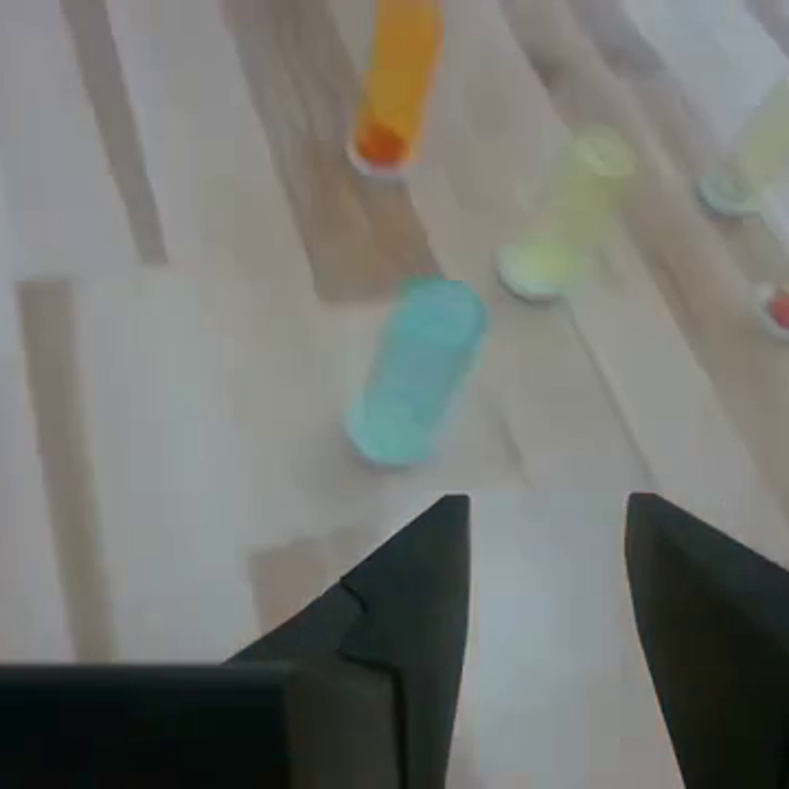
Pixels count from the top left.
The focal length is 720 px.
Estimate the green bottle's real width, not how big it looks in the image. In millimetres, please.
24 mm

